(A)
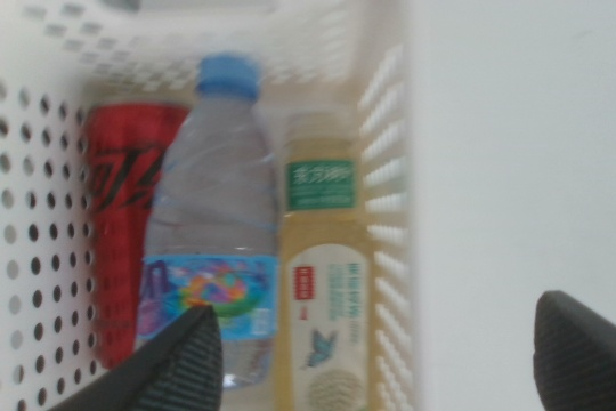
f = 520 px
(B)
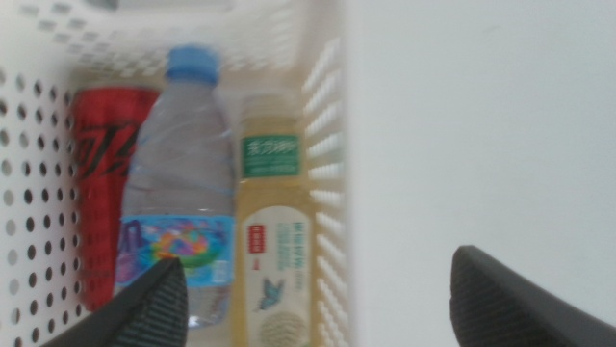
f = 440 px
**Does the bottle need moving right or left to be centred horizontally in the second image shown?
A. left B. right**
B

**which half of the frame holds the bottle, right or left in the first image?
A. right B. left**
B

